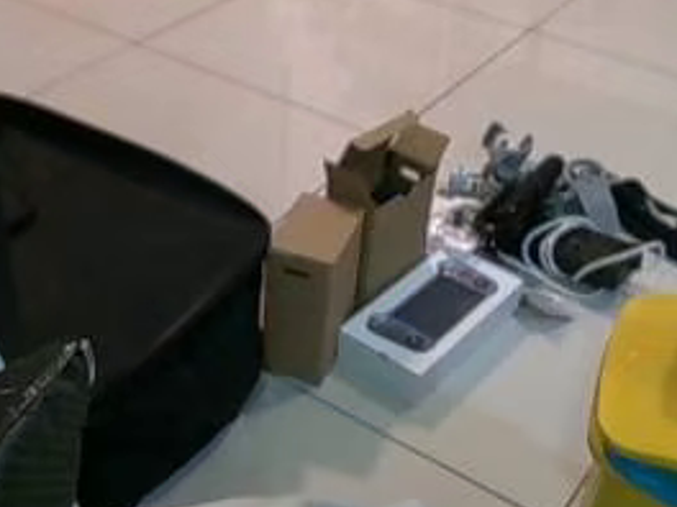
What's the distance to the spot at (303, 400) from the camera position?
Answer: 1.18 m
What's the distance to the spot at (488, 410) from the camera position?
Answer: 1.19 m
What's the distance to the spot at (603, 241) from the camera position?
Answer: 1.39 m
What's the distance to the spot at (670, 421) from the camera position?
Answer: 0.80 m
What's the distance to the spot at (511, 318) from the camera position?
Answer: 1.32 m
